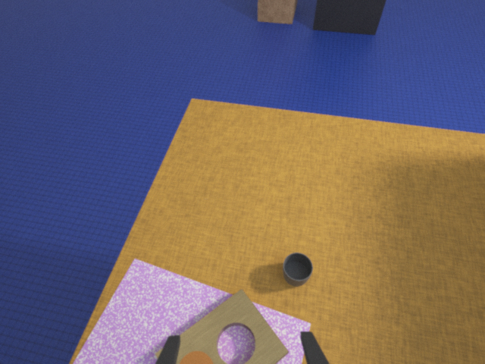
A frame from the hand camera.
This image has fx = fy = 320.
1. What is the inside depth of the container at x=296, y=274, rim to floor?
Roughly 2.7 centimetres
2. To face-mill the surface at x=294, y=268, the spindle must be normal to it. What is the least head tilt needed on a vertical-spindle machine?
Roughly 0 degrees
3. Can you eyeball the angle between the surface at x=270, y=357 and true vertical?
Roughly 90 degrees
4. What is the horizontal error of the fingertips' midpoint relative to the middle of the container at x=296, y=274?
Roughly 15.2 centimetres
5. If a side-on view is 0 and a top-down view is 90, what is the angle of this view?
Roughly 54 degrees
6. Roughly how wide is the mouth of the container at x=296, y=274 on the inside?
Roughly 3.8 centimetres
